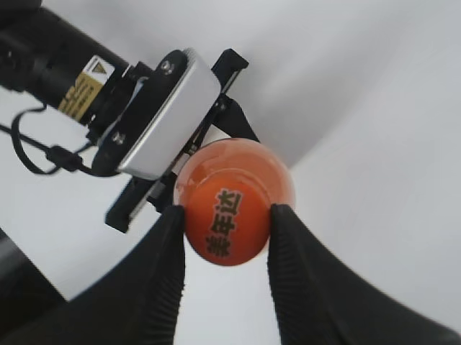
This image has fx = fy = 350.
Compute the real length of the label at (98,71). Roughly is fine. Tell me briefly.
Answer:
Around 4 centimeters, longest side.
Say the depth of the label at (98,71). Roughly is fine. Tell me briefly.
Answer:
About 23 centimeters.
